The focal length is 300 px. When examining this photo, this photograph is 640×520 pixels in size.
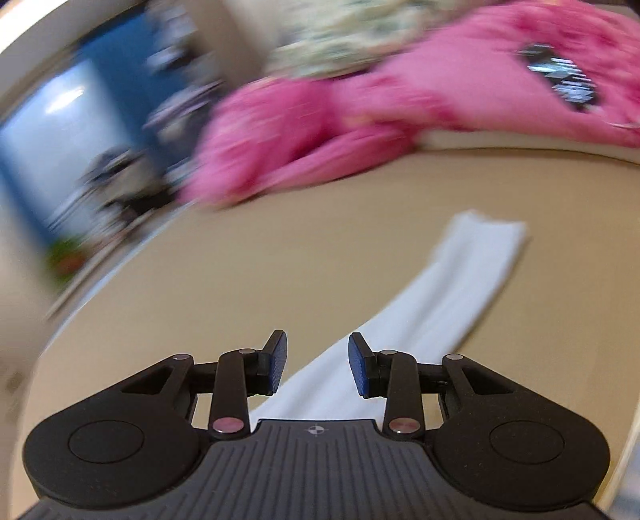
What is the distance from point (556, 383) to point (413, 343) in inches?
5.58

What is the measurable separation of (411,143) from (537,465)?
0.647 meters

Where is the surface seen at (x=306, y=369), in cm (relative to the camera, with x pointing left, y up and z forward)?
(1.4, -10.6, 29.9)

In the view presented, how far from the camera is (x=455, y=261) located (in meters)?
0.314

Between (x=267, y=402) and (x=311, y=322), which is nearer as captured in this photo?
(x=267, y=402)

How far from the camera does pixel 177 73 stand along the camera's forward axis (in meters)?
1.899

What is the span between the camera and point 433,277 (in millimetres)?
312

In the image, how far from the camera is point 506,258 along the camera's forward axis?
0.907 ft

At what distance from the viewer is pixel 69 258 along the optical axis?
1.585m

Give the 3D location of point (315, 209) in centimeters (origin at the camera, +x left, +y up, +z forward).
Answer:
(0.9, 12.1, 60.6)

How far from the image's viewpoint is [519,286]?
0.823 ft

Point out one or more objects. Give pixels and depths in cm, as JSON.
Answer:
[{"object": "sheet", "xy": [239, 280], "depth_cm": 52.7}, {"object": "straight white sleeve", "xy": [452, 288], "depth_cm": 29.4}]

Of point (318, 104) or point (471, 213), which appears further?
point (318, 104)

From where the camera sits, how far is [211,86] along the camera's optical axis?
162.3 cm

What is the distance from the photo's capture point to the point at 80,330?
855mm

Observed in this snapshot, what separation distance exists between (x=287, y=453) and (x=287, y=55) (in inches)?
36.47

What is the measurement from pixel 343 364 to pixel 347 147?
1.581ft

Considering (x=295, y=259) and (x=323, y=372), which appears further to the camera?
(x=295, y=259)
